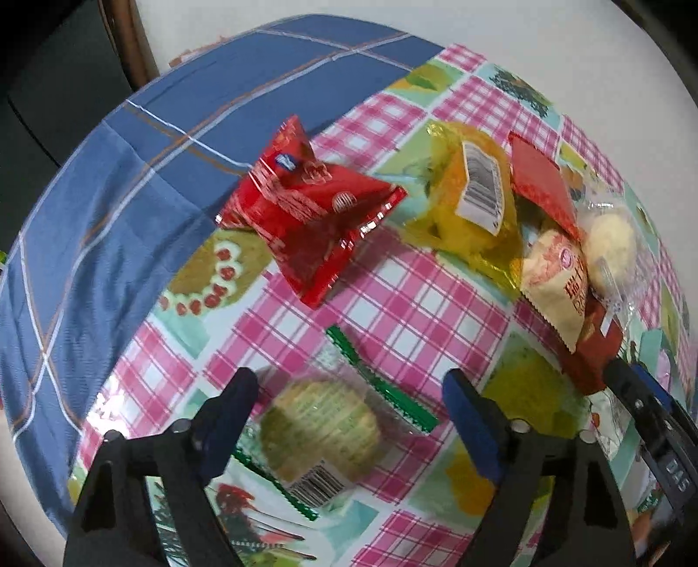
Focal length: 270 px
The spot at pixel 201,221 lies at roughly 5.4 in from the camera.
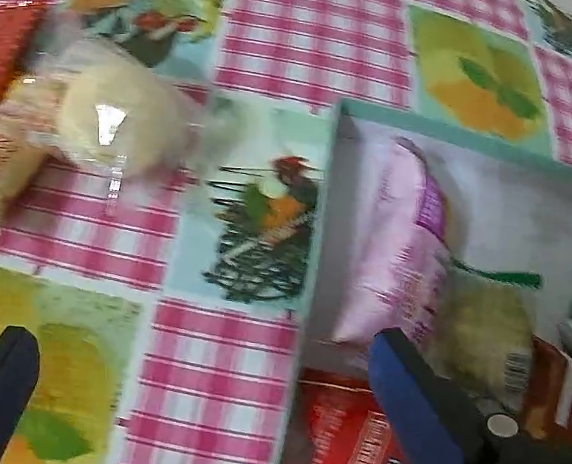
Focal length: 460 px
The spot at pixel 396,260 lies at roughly 7.0 in from the camera.
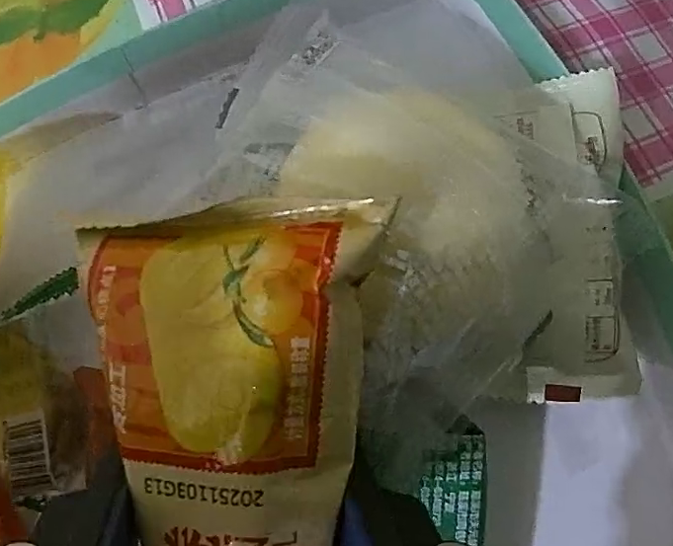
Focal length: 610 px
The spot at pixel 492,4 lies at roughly 7.1 in from the camera.
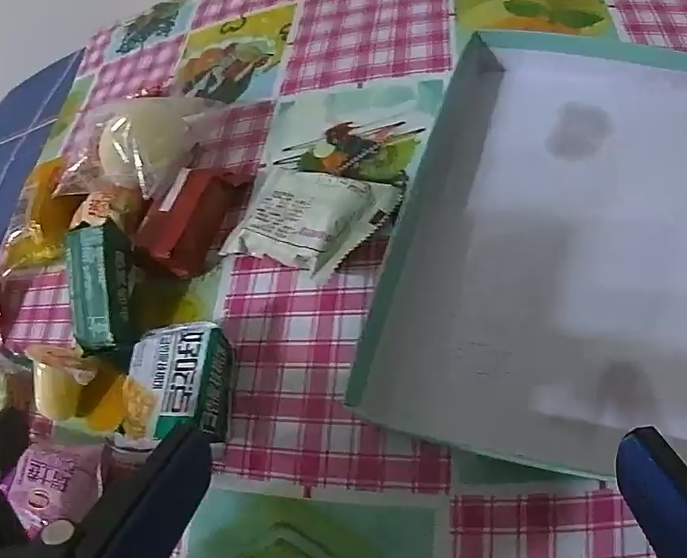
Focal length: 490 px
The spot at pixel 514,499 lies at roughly 6.6 in from the camera.
